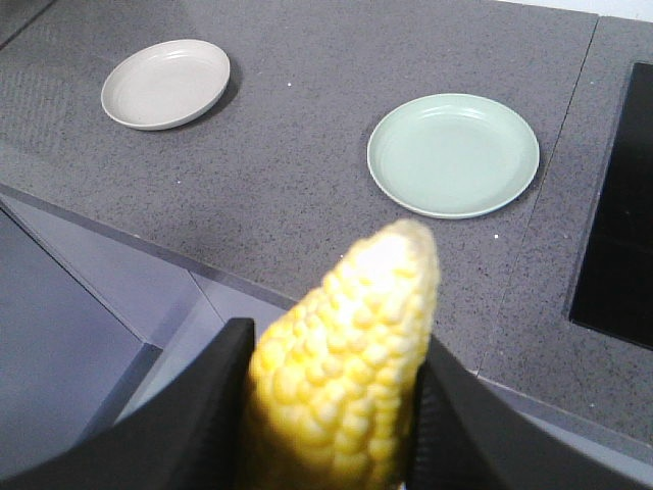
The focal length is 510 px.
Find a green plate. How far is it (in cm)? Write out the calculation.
Location: (454, 154)
Edges: (367, 156), (539, 156)
Size in pixels = 539 - 367 = 172 px
True size ≈ 19.3 cm
Distance from the camera = focal length × true size / size in pixels = 510 × 19.3 / 172 = 57.2 cm
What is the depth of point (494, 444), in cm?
7.0
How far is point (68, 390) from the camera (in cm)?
115.2
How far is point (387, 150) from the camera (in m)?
0.630
